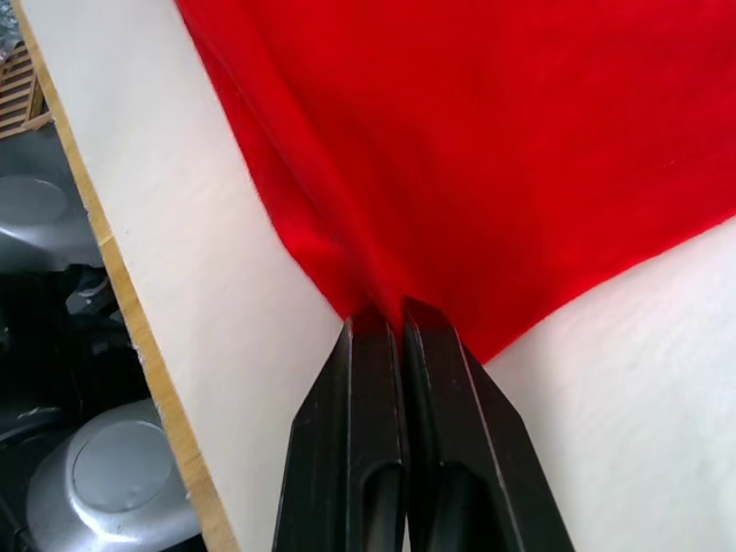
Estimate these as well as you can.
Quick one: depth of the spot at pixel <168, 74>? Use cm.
18 cm

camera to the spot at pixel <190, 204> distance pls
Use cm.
15 cm

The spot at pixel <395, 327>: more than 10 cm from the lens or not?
no

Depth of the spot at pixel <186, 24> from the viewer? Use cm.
18 cm

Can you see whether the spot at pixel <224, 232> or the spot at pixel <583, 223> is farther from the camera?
the spot at pixel <224, 232>

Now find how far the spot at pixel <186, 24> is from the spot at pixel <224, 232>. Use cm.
10 cm

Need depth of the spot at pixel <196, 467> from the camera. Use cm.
12 cm

